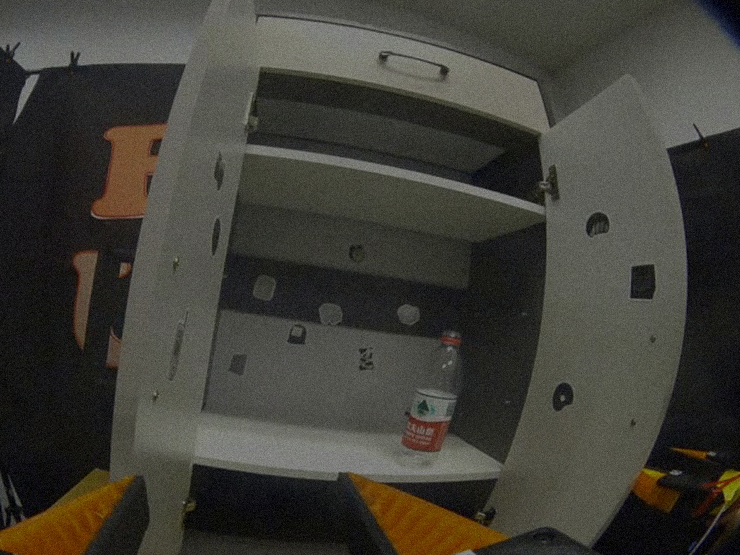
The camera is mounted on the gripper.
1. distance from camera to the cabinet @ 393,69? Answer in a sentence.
The camera is separated from the cabinet @ 393,69 by 0.543 m.
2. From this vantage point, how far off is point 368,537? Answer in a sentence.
From the look of it, point 368,537 is 0.095 m from the camera.
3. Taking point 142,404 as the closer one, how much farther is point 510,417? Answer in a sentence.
Depth-wise, point 510,417 exceeds point 142,404 by 0.383 m.
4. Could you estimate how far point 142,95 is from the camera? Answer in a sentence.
The camera is separated from point 142,95 by 0.846 m.
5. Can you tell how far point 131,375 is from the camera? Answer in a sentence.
The depth of point 131,375 is 0.175 m.
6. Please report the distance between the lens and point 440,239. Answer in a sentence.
Relative to the camera, point 440,239 sits at a depth of 0.826 m.
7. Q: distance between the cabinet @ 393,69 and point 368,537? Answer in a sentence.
In the real scene, the cabinet @ 393,69 and point 368,537 are separated by 0.644 m, point to point.
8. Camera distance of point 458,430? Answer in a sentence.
Point 458,430 is at a depth of 0.706 m.
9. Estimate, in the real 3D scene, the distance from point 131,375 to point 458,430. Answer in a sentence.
Between point 131,375 and point 458,430, the distance is 0.677 m.
